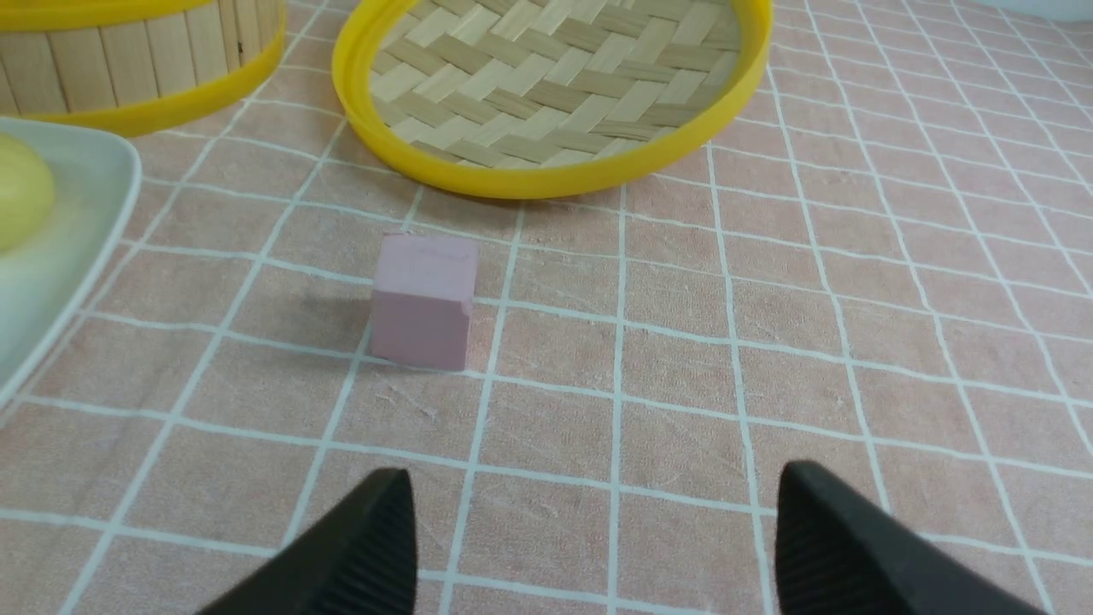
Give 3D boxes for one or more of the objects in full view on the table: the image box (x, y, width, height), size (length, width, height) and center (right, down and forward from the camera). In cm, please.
- pink block: [370, 233, 109, 138]; [3.4, 3.3, 3.6]; [-4.4, 0.0, 28.5] cm

